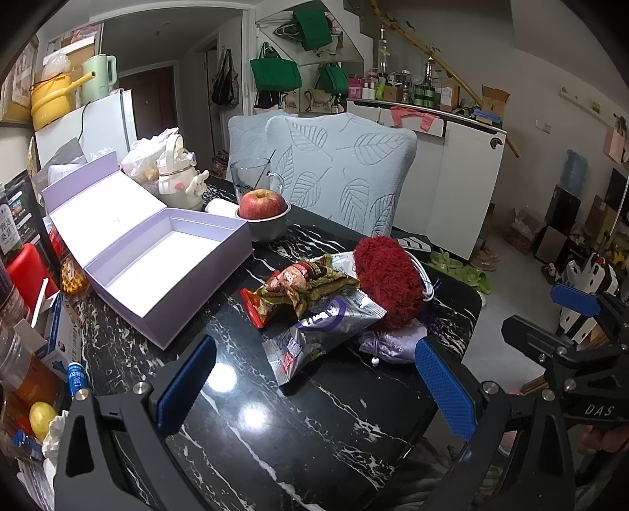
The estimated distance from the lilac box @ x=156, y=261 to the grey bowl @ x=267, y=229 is 21.7 cm.
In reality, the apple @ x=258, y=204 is 7.8 cm wide.
